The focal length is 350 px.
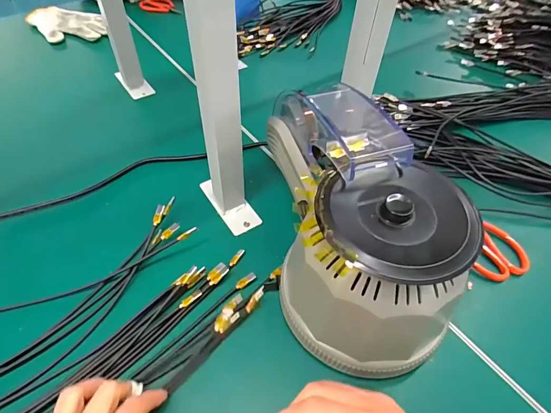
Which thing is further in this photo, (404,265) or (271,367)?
(271,367)

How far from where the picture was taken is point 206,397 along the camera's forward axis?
311 mm

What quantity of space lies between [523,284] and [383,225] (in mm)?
515

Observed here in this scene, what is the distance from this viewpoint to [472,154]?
1.577 feet

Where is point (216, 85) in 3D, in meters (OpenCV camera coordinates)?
(-0.051, -0.105, 0.299)

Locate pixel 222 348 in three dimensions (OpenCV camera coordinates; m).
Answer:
(-0.051, 0.137, 0.333)

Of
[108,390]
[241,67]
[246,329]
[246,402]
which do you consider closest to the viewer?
[108,390]

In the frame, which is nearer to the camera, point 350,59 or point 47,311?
point 350,59

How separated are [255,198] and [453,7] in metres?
0.83

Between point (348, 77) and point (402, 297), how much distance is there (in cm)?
27.7

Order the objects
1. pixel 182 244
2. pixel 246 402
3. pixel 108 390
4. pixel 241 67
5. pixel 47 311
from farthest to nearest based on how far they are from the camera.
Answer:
1. pixel 241 67
2. pixel 47 311
3. pixel 182 244
4. pixel 246 402
5. pixel 108 390

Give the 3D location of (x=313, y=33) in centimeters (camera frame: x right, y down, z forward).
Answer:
(8.2, -37.8, 75.7)

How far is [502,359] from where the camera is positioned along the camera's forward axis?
2.075 feet

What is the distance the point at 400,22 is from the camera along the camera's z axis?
834 millimetres

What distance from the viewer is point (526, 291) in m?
0.60

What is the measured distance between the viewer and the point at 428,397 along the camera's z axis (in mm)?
343

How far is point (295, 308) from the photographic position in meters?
0.32

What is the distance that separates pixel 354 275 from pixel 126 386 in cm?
19.8

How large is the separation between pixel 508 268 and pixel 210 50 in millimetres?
384

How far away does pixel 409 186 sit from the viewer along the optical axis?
10.81 inches

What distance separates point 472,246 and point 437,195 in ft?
0.17

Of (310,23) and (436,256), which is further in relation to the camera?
(310,23)

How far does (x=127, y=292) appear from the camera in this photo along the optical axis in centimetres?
36.2
